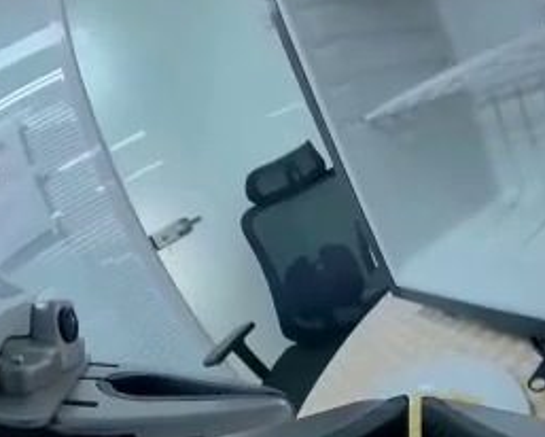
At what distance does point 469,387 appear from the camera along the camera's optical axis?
19.8 centimetres

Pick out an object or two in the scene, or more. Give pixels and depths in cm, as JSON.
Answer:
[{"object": "plate", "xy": [478, 393], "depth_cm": 18.7}]

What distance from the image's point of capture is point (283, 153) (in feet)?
4.961

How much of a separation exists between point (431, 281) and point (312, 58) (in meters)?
0.243

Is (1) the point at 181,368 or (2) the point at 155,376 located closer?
(2) the point at 155,376

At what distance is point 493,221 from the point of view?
304 mm

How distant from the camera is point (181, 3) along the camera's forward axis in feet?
4.684

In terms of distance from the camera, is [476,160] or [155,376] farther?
[476,160]

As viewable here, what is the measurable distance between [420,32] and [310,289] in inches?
40.19

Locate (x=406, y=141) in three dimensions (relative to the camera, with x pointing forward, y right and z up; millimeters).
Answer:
(316, 135, 85)

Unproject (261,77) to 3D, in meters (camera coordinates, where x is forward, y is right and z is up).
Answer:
(1.502, -0.077, 0.645)

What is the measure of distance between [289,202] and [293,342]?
55.2 cm

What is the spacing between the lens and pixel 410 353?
11.36 inches

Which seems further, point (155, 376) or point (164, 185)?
point (164, 185)

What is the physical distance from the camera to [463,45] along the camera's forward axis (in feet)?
1.046

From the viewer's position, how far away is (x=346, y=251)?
115.4 centimetres

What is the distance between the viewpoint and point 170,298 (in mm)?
1348

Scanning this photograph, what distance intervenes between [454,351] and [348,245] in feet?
2.990
